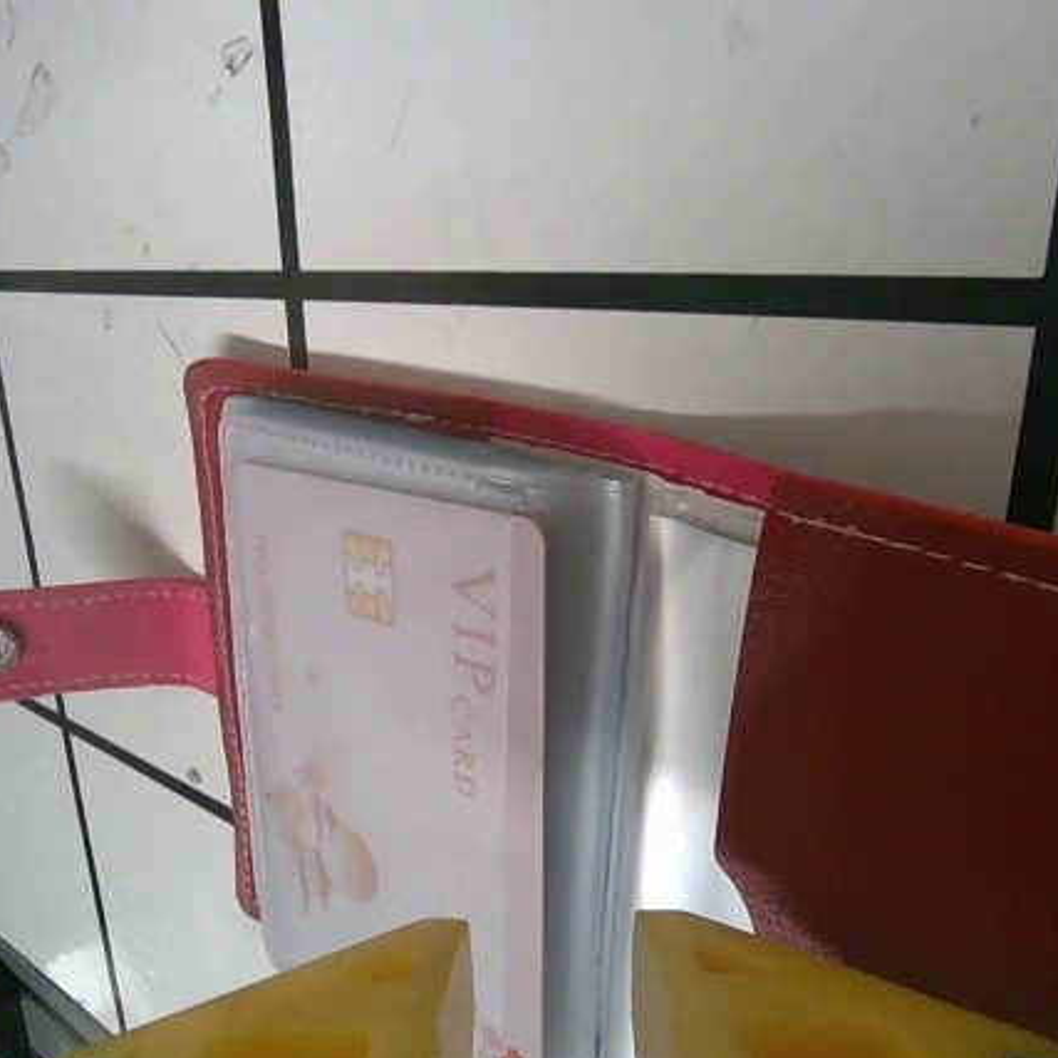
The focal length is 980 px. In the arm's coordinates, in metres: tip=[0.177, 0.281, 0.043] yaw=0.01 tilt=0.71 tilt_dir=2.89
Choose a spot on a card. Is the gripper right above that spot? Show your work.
Card: pixel (385, 719)
Spot straight below the gripper: (701, 846)
Error right in the image: about -0.043 m
Error up in the image: about 0.008 m
Image right, in the arm's axes = (cos(yaw), sin(yaw)) = (cos(0.01), sin(0.01)) = (1.000, 0.010)
Image up, in the arm's axes = (-sin(yaw), cos(yaw)) = (-0.010, 1.000)
Move = error right * image right + error up * image up = -0.043 * (1.000, 0.010) + 0.008 * (-0.010, 1.000) = (-0.043, 0.008) m
Goal = tip + move = (0.177, 0.281) + (-0.043, 0.008) = (0.134, 0.289) m
Distance to move = sqrt((-0.043)^2 + 0.008^2) = 0.044 m
Lined up (within 0.02 m)? 0.044 >= 0.02, so no
